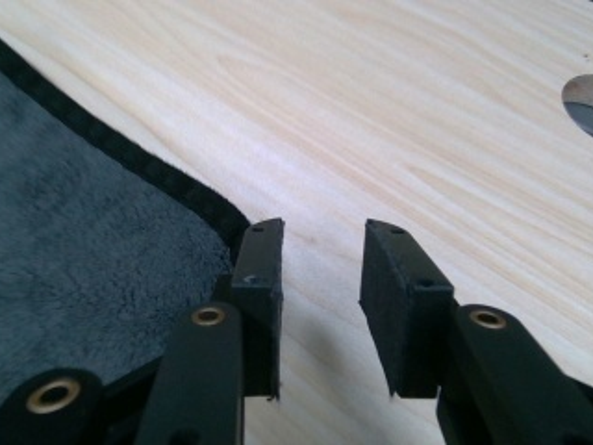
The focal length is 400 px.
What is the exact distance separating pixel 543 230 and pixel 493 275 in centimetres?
3.1

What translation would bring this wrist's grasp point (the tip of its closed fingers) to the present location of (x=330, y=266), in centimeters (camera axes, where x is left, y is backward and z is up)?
(-0.7, -2.7, -0.9)

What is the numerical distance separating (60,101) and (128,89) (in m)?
0.027

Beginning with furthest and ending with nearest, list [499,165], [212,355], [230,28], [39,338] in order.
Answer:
[230,28] > [499,165] > [39,338] > [212,355]

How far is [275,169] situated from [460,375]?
0.348ft

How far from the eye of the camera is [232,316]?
7.0 centimetres

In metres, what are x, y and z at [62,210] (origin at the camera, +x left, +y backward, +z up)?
(0.081, -0.136, 0.004)

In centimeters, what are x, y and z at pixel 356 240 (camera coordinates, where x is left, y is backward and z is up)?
(-2.1, -14.6, -0.6)

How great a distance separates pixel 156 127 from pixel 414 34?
137mm

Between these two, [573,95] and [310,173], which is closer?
[310,173]

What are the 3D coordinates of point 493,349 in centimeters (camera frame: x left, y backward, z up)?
(-3.0, -6.3, -2.0)

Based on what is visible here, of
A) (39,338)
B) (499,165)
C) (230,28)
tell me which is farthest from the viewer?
(230,28)

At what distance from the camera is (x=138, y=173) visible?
146mm

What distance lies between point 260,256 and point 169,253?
6.2cm

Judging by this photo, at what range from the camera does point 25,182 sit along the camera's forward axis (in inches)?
5.45

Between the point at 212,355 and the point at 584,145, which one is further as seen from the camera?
the point at 584,145

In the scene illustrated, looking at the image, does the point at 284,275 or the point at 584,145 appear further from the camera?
the point at 584,145

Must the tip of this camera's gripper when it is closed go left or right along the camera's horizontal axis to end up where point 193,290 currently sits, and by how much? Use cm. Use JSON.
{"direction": "left", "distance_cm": 3.8}

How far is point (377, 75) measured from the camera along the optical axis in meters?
0.188

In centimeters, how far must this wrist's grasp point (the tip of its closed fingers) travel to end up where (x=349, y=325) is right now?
3.4

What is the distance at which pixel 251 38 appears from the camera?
192mm

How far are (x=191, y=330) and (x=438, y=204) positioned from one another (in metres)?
0.118

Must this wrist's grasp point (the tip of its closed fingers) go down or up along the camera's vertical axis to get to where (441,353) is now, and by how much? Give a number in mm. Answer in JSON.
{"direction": "down", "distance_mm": 18}

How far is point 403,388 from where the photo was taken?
0.078m

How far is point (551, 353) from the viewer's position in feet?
0.437

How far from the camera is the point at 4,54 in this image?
15.4cm

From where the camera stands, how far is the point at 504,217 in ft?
0.514
